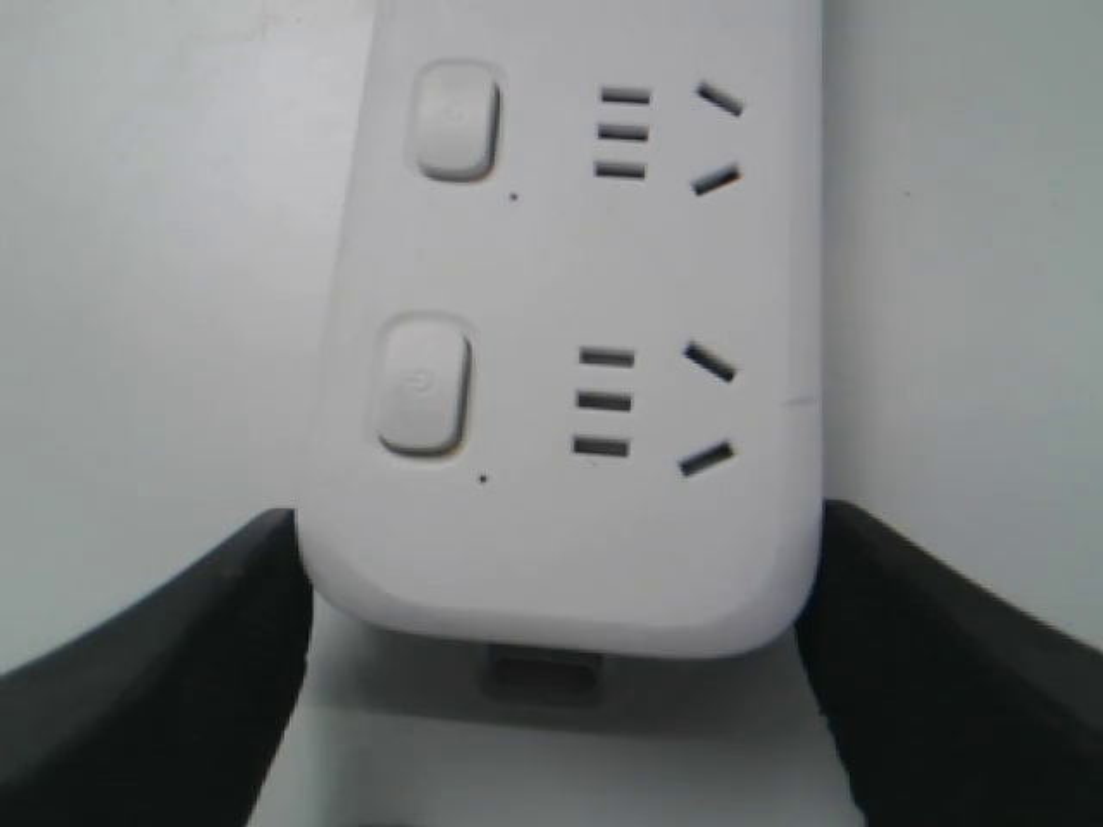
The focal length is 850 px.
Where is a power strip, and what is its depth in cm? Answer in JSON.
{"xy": [564, 447], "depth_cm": 10.6}
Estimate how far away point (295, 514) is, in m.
0.107
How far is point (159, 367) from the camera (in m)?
0.149
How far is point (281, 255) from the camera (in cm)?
15.5
